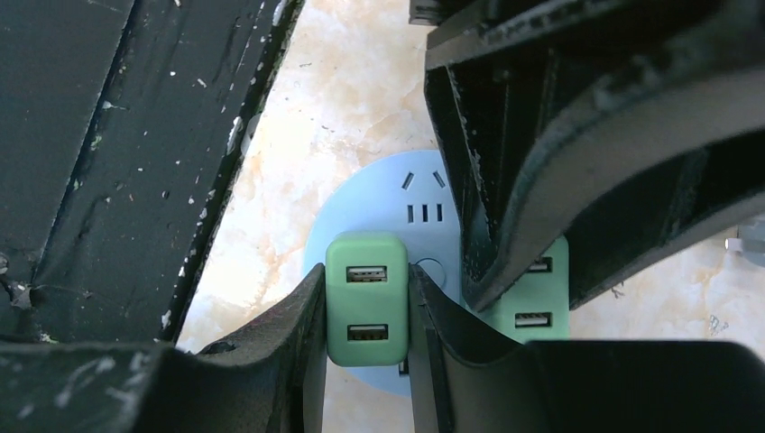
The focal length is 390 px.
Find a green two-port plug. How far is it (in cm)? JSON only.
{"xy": [367, 259], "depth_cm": 11.8}
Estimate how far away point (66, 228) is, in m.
0.18
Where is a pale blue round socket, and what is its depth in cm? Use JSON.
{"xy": [394, 198], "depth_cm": 16.8}
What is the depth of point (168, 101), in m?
0.18
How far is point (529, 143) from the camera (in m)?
0.09
